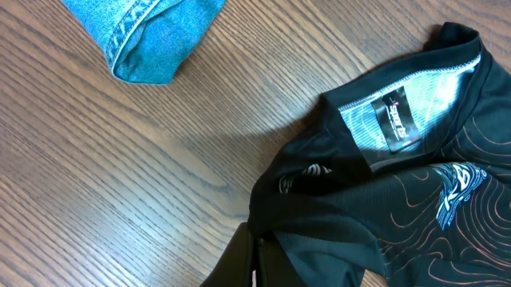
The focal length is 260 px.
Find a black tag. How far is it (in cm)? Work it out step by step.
Location: (391, 106)
Endpoints: (387, 94), (405, 146)
Apparent size = √((405 - 387)² + (146 - 94)²) = 55 px
Real size ≈ 5.0 cm
Distance from the camera = focal length × real size / apparent size = 260 × 5.0 / 55 = 23.6 cm
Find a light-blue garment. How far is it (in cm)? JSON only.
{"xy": [146, 32], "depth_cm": 19.1}
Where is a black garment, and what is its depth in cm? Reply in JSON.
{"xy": [402, 216], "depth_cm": 23.3}
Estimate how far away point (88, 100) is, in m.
0.21
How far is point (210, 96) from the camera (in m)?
0.22
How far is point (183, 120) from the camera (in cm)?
22.0
